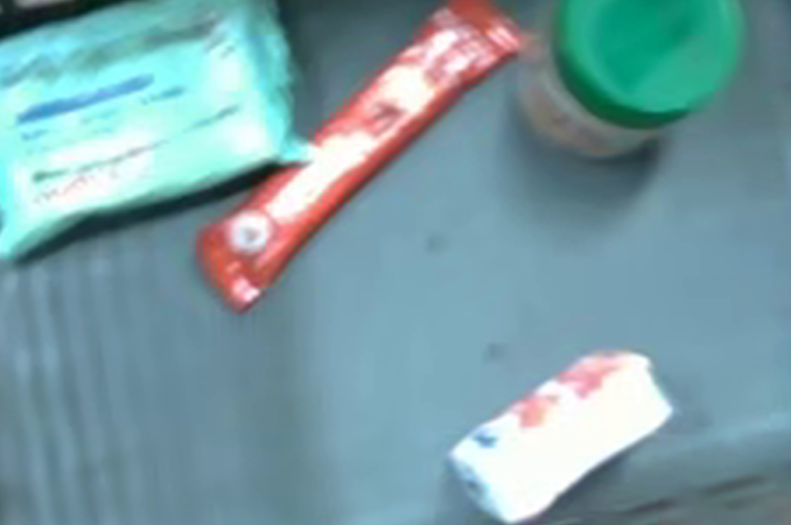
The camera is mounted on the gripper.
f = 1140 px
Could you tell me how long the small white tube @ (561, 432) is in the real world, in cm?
Around 8 centimetres long.
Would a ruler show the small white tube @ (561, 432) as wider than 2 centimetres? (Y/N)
Y
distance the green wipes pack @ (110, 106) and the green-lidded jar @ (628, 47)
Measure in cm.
Around 18 centimetres, point to point.
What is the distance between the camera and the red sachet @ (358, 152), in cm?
44 centimetres.
